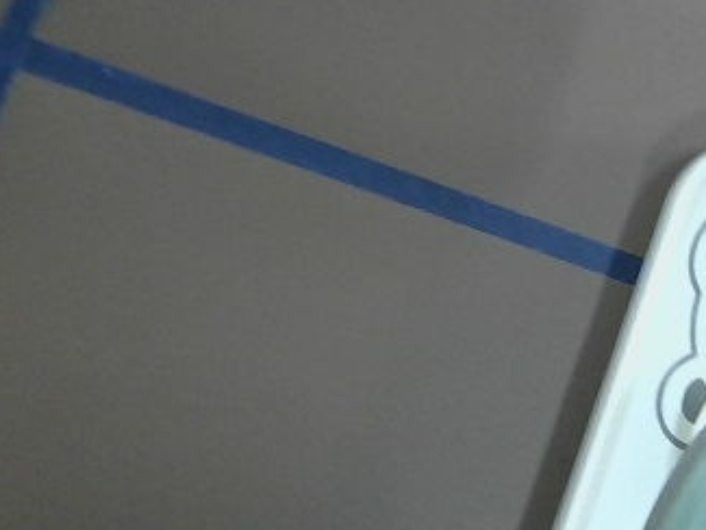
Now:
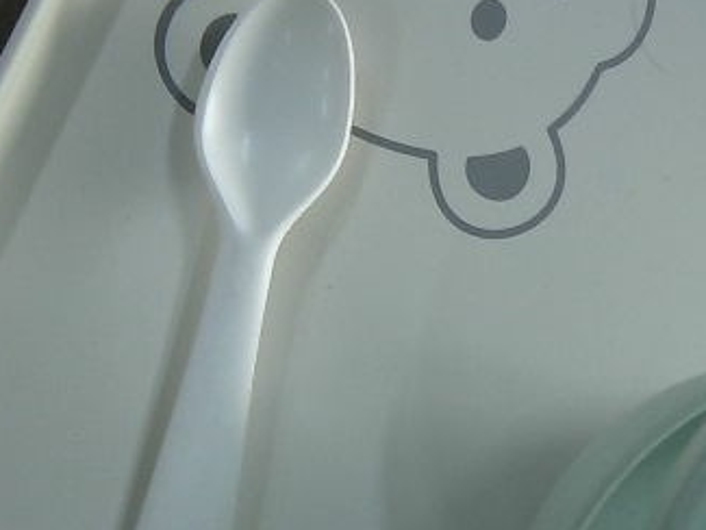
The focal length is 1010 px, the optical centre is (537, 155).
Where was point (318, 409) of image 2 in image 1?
out of view
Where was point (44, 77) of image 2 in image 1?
[603, 443]
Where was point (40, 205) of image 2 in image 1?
[601, 521]
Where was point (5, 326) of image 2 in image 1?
out of view
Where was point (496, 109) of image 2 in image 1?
out of view
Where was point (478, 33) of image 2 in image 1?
out of view
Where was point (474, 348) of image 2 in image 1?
out of view
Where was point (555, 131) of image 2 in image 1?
out of view
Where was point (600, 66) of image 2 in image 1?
out of view
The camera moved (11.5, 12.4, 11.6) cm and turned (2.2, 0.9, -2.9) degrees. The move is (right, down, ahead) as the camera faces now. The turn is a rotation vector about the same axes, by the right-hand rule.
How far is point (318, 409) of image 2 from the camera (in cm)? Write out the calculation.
Same point in image 1: out of view, so can't triangulate
Depth by eye ≈ 23.3 cm
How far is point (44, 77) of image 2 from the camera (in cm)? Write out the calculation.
Same point in image 1: (603, 443)
Lens distortion: small
Corrected for the turn = (603, 443) rotated by (-2.2, -0.9, 2.9) degrees = (572, 488)
Parallax in x = 572 - 44 = 528 px
Pixels from centre = 572 - 537 = 35 px
Depth = (focal length · move right - pixels from centre · move ahead) / parallax = (1010 · 11.5 - 35 · 11.6) / 528 = (11615 - 406) / 528 = 11209 / 528 = 21.2 cm
